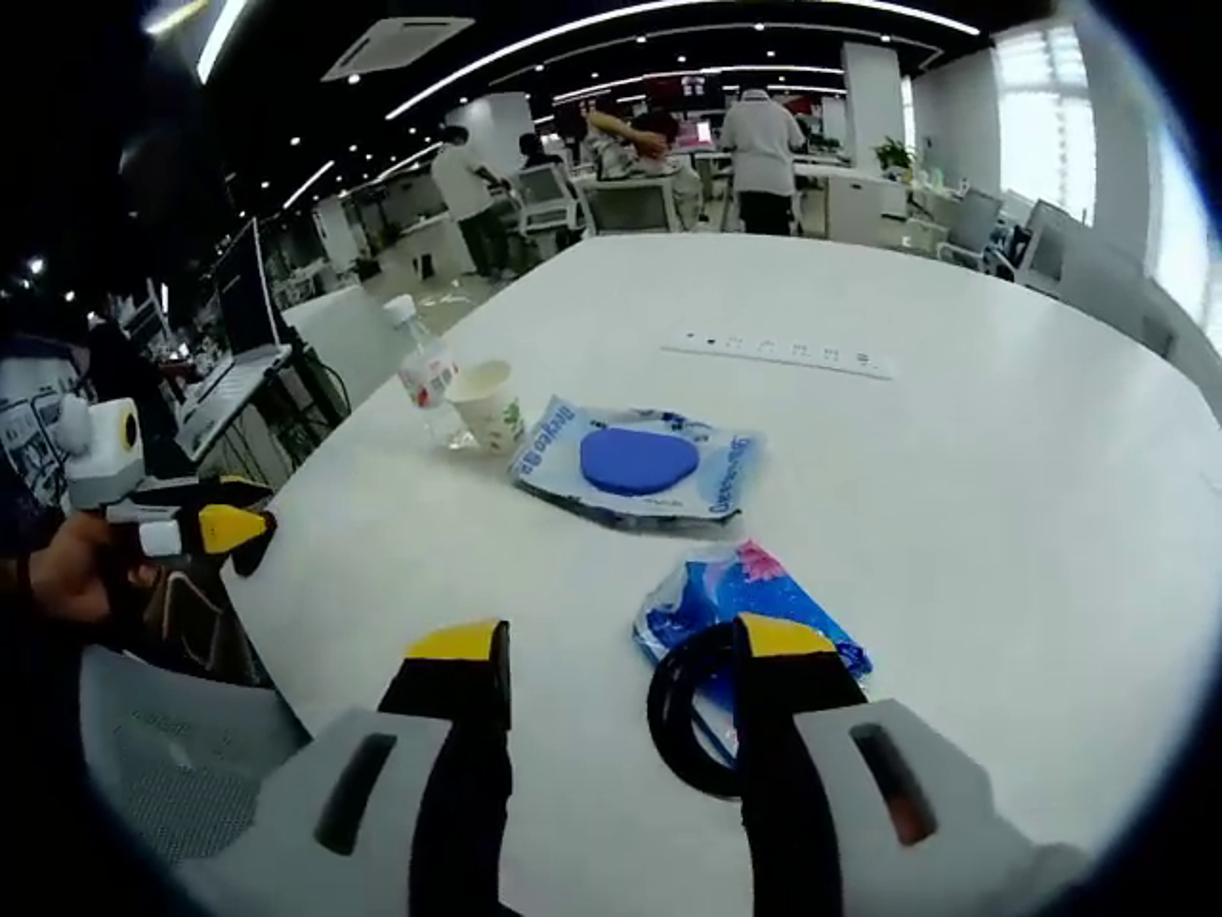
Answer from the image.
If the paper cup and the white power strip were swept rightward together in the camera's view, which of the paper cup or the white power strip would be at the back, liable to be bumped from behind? The paper cup.
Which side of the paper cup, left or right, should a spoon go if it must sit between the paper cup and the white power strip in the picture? Right.
